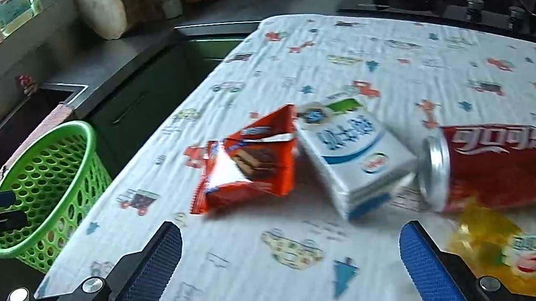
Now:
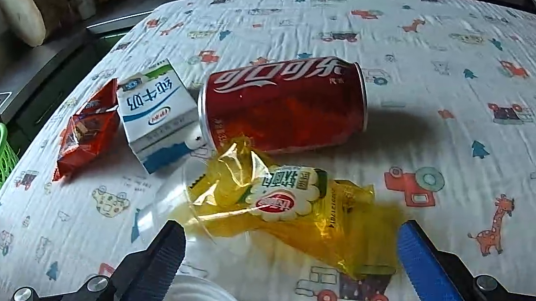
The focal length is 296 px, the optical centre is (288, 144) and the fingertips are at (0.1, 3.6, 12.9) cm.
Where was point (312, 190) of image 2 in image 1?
out of view
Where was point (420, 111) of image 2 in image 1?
out of view
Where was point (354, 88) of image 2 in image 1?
out of view
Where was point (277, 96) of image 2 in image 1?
[508, 163]
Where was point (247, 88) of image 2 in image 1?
[487, 152]
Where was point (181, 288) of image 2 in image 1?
out of view
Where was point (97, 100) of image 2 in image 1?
[266, 126]
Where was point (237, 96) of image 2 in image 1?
[478, 159]
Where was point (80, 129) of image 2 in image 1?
[247, 160]
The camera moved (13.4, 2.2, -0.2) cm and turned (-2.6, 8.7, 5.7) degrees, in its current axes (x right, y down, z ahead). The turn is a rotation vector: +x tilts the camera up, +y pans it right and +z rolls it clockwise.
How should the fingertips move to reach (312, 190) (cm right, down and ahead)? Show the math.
Same point in image 1: out of view, so can't triangulate
Estimated depth: about 13.7 cm
Right of the camera = (x - centre x) * depth / focal length = (312 - 288) * 13.7 / 296 = 1.1 cm
Down from the camera = (y - centre y) * depth / focal length = (190 - 144) * 13.7 / 296 = 2.1 cm
From the fingertips = (right, down, depth) - fingertips = (1.1, 2.1, 13.7) - (0.1, 3.6, 12.9) = (1.0, -1.5, 0.8) cm
Between the fingers? maybe
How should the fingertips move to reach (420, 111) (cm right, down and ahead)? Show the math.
Same point in image 1: out of view, so can't triangulate
Estimated depth: about 23.9 cm
Right of the camera: about 11.5 cm
Down from the camera: about -2.9 cm
From the fingertips = (right, down, depth) - fingertips = (11.5, -2.9, 23.9) - (0.1, 3.6, 12.9) = (11.4, -6.5, 11.0) cm
Between the fingers? no
